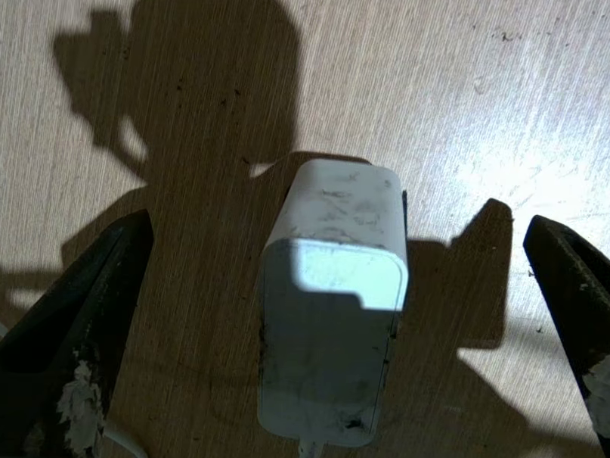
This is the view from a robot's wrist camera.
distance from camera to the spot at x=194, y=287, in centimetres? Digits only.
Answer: 16.4
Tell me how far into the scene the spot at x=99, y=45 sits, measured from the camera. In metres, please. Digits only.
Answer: 0.161
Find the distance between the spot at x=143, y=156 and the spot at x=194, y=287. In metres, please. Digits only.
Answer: 0.046
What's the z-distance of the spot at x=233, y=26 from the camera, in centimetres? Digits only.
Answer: 15.4
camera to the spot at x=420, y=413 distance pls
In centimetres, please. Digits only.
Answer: 15.6
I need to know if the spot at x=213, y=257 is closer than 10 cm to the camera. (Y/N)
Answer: N
